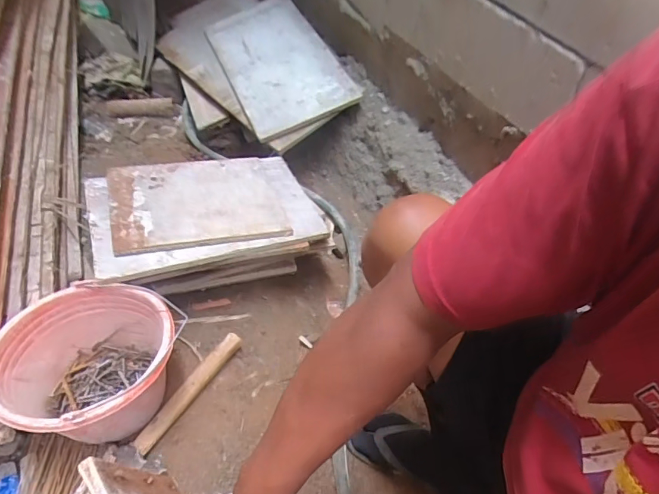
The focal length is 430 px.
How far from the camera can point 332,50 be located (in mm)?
1355

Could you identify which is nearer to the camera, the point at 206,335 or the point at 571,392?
the point at 571,392

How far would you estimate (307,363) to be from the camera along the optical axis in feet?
1.225

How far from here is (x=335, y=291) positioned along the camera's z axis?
1.032 m

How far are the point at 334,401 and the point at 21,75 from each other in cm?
126.4

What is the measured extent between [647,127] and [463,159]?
0.825 m

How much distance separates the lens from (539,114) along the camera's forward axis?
791 millimetres

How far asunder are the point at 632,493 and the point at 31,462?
0.819 metres

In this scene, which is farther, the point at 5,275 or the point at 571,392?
the point at 5,275

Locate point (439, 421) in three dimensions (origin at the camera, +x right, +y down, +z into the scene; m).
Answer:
(0.168, 0.268, 0.633)

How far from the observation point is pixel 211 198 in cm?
90.4

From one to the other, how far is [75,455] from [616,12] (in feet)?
3.380

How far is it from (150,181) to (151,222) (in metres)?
0.131

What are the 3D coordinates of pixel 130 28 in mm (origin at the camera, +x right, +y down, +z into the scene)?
(-845, -918, 1991)

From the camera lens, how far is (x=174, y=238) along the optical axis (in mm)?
804

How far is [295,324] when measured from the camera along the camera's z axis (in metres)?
0.941

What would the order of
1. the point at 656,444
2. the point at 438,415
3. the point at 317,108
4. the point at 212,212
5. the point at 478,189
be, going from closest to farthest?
1. the point at 656,444
2. the point at 478,189
3. the point at 438,415
4. the point at 212,212
5. the point at 317,108

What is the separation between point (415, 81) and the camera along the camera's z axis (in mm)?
1094

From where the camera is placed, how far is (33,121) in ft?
3.683

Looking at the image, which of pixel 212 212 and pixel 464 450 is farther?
pixel 212 212

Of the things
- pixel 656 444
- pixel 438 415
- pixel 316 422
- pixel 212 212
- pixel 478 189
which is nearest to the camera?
pixel 656 444

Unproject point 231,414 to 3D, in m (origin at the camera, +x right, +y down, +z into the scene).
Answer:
(-0.173, 0.299, 0.751)

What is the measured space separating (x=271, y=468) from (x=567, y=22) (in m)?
0.800
